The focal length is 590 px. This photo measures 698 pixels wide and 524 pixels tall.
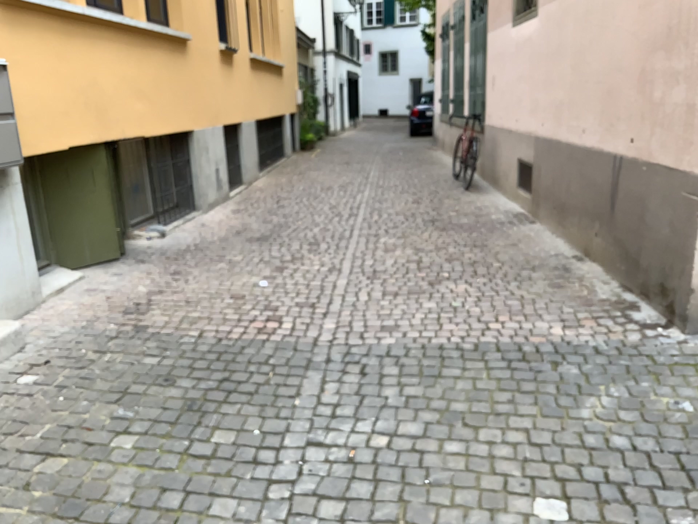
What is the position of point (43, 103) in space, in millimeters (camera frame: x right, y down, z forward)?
(-2149, -1137, 4199)

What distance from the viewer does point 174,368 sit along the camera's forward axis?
3254mm

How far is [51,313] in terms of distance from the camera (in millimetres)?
4004

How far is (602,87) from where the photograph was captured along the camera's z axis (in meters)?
4.49

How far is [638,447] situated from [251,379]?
1.87m

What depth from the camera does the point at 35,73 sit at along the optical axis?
4.11 m

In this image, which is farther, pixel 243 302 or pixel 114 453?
pixel 243 302

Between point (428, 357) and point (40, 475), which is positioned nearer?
point (40, 475)

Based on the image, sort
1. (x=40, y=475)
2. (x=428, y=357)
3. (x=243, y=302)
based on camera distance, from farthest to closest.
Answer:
(x=243, y=302) → (x=428, y=357) → (x=40, y=475)

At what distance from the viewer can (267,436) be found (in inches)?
104

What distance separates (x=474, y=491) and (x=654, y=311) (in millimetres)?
2176

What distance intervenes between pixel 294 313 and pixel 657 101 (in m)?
2.69

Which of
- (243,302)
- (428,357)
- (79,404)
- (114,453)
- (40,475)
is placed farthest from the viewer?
(243,302)

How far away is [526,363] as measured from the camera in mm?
3186

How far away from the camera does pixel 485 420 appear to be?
2.67 meters

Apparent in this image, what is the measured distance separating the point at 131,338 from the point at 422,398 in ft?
6.15

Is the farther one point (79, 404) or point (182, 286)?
point (182, 286)

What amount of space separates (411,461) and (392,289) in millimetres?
2181

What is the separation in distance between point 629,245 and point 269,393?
2.67m

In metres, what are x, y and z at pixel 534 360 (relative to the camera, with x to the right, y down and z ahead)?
(1.05, 0.54, 3.21)

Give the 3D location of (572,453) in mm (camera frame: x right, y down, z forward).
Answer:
(936, 778, 2387)

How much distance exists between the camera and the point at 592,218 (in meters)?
4.76

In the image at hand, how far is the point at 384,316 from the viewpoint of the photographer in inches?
157
